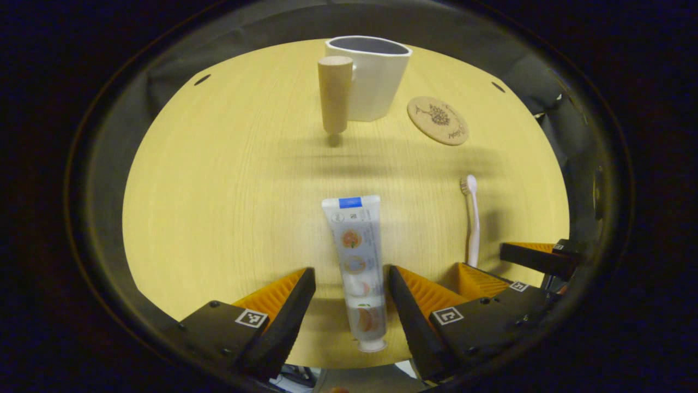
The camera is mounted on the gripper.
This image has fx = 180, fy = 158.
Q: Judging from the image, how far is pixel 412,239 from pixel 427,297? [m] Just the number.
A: 0.065
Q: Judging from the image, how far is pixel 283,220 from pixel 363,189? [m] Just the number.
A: 0.076
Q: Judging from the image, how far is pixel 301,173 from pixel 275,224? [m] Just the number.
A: 0.057
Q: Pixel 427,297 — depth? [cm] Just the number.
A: 8.5
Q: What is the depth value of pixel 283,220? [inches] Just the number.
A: 5.5
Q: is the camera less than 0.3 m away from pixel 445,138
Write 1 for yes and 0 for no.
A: 1
